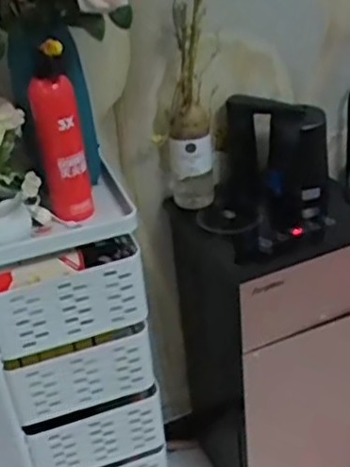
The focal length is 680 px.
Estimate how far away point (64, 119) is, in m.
1.016
